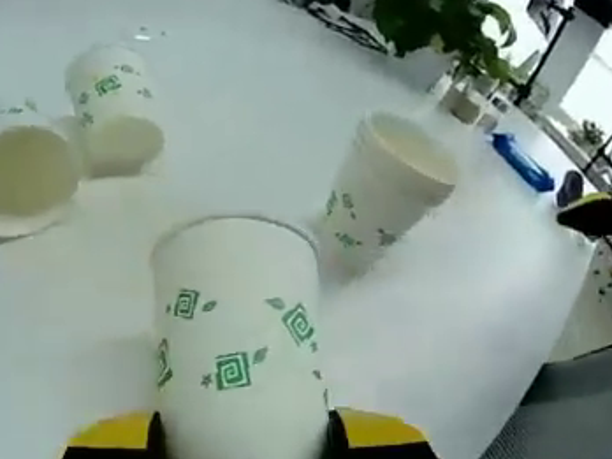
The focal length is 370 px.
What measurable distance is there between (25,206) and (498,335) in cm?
39.4

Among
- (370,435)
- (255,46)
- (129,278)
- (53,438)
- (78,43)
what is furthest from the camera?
(255,46)

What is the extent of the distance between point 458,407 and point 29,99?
452 millimetres

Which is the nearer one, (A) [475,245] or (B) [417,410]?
(B) [417,410]

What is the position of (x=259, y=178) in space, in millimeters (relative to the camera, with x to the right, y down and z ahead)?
(-39, -44, 313)

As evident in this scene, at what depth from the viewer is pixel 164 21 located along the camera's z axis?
509mm

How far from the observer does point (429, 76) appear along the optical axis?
2.596ft

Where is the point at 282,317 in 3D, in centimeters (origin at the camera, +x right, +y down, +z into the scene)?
(-0.7, 2.6, 11.0)

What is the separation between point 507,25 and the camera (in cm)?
64.0

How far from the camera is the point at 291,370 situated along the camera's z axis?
0.10 m

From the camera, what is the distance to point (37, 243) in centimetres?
18.4

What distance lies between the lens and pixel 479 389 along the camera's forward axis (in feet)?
0.84

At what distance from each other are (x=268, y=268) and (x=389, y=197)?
129 mm

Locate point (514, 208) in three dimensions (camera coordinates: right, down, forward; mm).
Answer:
(350, -36, 549)

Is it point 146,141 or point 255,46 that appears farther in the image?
point 255,46

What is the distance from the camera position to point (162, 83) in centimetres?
36.4

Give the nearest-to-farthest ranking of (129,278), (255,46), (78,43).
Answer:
1. (129,278)
2. (78,43)
3. (255,46)

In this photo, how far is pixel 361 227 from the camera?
0.801 feet

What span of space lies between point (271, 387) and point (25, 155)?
0.568 ft

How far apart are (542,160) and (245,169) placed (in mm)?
1064

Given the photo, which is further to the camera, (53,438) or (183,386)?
(53,438)

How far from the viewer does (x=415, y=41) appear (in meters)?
0.72

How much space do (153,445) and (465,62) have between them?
2.903ft
